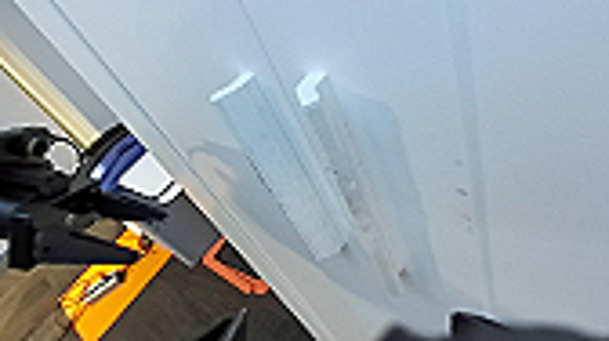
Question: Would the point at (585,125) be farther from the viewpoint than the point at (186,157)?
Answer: no

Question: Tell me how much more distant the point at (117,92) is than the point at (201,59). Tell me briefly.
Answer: Just about 162 millimetres.

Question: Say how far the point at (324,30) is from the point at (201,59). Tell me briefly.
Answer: 128 millimetres

